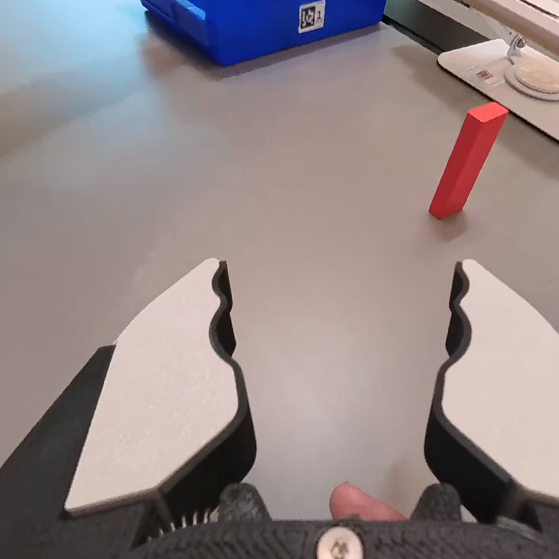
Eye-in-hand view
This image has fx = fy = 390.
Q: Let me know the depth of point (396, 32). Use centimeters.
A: 53.0 centimeters
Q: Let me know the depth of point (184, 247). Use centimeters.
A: 29.6 centimeters
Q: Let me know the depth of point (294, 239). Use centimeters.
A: 29.9 centimeters
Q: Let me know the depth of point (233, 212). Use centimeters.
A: 31.8 centimeters
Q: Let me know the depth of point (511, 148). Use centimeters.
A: 36.9 centimeters
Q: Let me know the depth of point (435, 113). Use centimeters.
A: 40.6 centimeters
